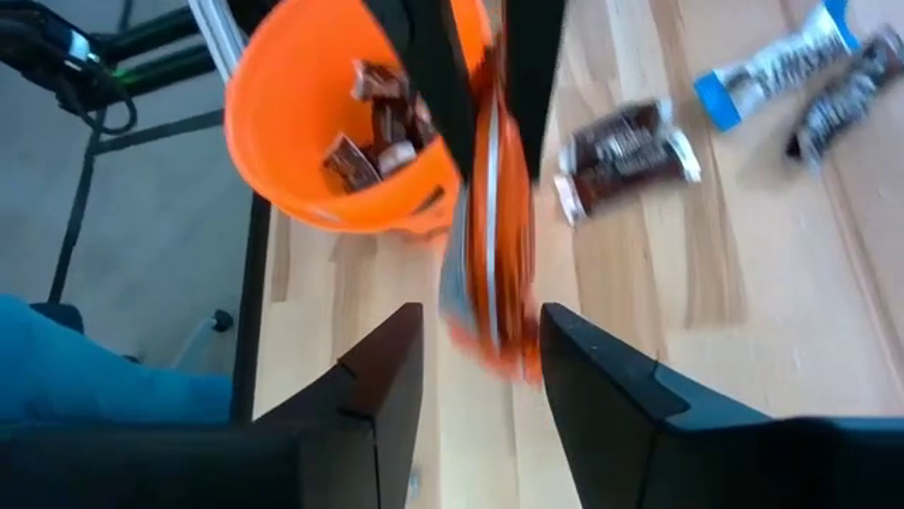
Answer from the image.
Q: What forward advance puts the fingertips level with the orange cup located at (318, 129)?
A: Ignoring sideways offset, the orange cup located at (318, 129) is ahead of the fingertips along the gripper's pointing direction by 0.212 meters.
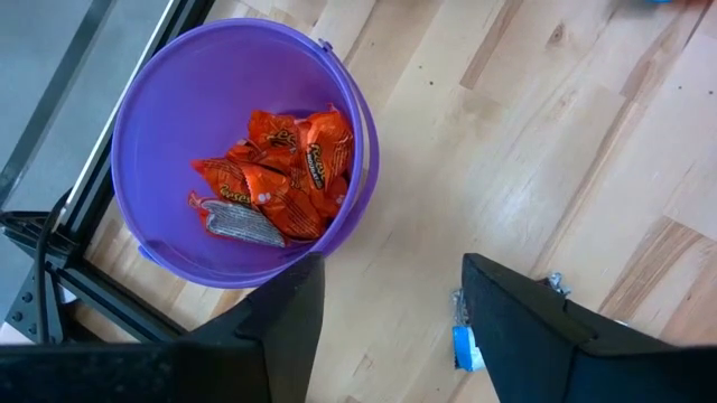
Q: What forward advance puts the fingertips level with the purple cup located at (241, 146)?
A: Ignoring sideways offset, the purple cup located at (241, 146) is ahead of the fingertips along the gripper's pointing direction by 0.192 meters.
